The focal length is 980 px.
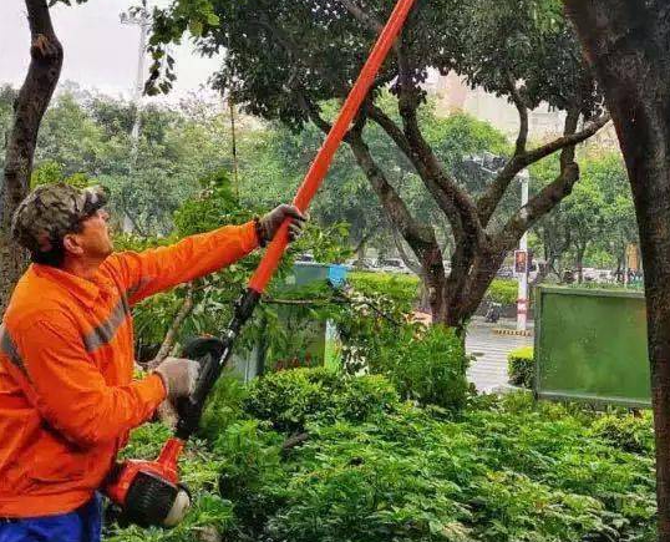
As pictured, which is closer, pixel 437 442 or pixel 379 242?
pixel 437 442

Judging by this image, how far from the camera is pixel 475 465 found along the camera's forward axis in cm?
456

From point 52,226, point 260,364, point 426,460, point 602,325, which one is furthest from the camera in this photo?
point 260,364

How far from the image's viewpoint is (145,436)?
514 centimetres

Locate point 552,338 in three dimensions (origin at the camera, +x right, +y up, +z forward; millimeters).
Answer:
(2022, -625, 9030)

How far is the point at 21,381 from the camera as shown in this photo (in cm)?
280

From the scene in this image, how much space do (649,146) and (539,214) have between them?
10.1m

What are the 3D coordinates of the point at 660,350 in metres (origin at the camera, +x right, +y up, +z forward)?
(0.83, -0.20, 2.45)

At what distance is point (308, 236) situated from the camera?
22.2 ft

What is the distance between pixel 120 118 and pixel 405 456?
29.4 metres

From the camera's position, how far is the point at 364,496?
3.92 metres

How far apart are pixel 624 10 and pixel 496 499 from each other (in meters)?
2.05

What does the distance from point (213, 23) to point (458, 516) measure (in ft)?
10.9

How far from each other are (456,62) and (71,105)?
22435 millimetres

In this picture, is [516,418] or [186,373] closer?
[186,373]

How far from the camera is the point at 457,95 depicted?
202ft

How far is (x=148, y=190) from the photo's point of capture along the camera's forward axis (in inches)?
1252

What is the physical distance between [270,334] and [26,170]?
6.72ft

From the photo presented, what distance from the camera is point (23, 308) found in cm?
271

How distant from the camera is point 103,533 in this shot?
400cm

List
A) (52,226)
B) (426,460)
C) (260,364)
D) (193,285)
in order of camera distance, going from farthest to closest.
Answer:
(260,364), (193,285), (426,460), (52,226)

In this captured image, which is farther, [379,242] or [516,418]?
[379,242]

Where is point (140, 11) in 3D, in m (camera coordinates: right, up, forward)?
(-2.87, 3.83, 14.48)
